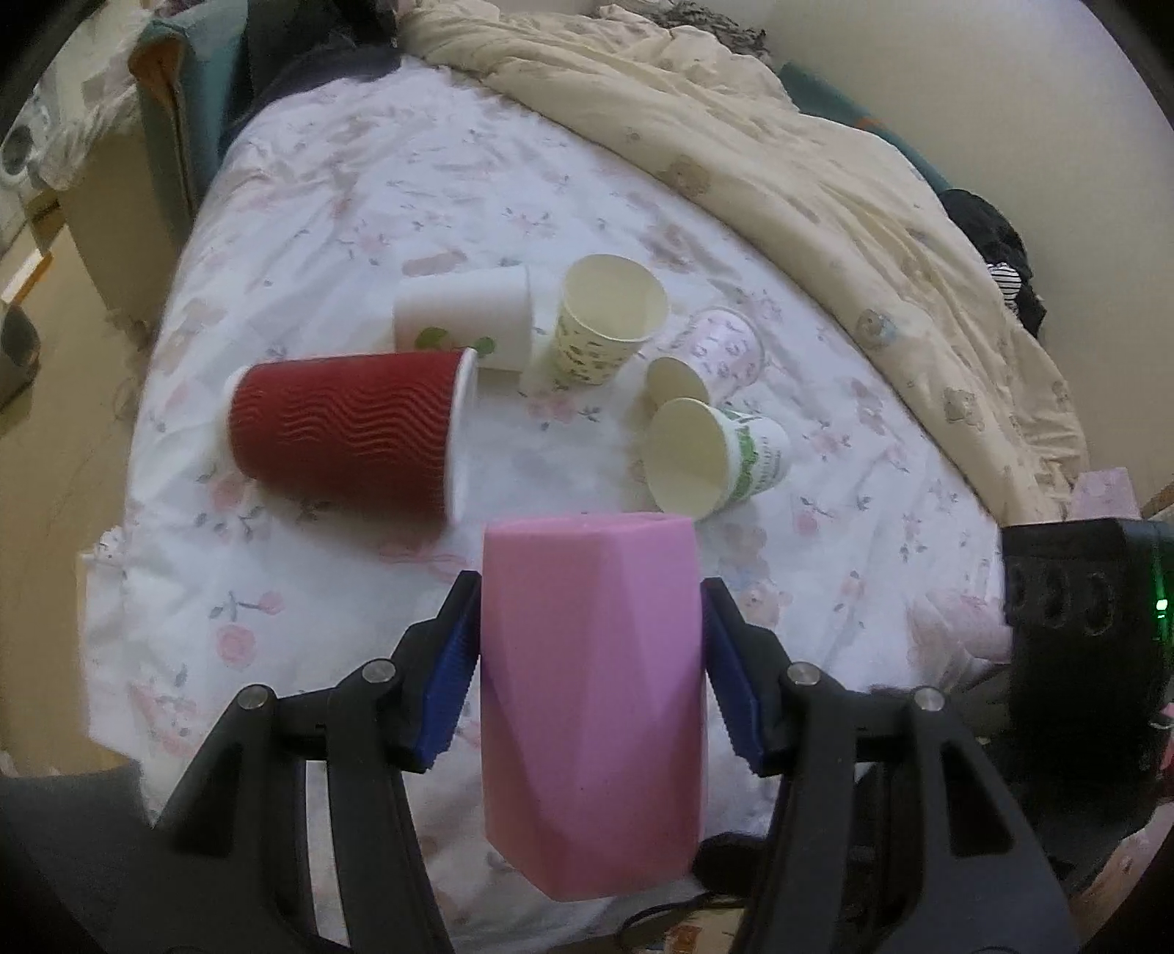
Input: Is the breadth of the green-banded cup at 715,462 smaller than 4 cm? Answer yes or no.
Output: no
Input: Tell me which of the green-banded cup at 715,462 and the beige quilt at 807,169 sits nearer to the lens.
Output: green-banded cup
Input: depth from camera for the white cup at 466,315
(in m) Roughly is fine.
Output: 0.23
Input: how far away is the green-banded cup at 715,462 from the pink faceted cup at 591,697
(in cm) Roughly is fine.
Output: 19
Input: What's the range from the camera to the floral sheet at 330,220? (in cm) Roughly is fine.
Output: 28
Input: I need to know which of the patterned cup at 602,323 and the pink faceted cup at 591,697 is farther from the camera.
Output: patterned cup
